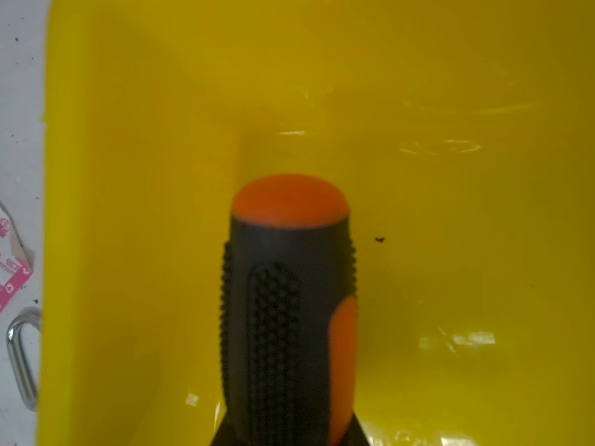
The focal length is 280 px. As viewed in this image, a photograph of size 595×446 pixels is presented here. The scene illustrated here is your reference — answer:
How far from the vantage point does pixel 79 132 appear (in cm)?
5.1

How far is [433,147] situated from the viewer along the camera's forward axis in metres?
0.104

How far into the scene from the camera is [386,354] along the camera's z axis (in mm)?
110

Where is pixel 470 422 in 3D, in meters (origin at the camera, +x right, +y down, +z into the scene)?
(0.065, 0.070, 0.105)

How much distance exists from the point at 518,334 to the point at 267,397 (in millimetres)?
100

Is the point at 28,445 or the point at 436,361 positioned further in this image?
the point at 28,445

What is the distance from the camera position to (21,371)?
0.472ft

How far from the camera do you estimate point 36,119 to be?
14.2cm

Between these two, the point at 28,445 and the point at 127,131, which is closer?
the point at 127,131

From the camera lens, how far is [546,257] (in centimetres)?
10.0

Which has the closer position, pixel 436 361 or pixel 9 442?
pixel 436 361

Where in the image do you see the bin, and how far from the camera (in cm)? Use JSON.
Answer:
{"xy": [502, 160], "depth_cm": 10.0}

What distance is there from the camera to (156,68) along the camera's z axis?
57 millimetres

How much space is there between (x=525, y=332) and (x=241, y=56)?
124 millimetres

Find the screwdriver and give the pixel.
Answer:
[286, 310]

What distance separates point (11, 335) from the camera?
0.144 m

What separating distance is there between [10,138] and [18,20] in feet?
0.189

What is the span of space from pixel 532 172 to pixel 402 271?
0.053 meters

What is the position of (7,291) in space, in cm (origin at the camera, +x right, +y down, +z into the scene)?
(-15.7, 3.5, 14.5)
